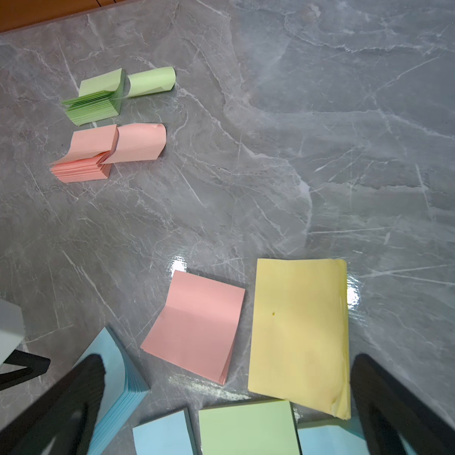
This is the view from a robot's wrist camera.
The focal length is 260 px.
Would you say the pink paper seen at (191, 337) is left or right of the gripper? left
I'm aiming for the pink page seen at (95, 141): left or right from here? left
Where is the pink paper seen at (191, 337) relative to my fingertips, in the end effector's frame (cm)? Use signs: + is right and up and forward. -3.4, -10.1, 9.9
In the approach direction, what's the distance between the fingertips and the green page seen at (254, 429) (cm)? 4.8
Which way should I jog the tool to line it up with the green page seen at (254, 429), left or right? right
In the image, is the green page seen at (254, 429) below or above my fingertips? below
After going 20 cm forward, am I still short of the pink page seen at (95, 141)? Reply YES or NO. YES
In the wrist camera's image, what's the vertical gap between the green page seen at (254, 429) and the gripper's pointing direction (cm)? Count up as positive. -13.6
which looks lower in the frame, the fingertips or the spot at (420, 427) the spot at (420, 427)
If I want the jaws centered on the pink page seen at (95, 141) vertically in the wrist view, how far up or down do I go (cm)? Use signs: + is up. 2.3
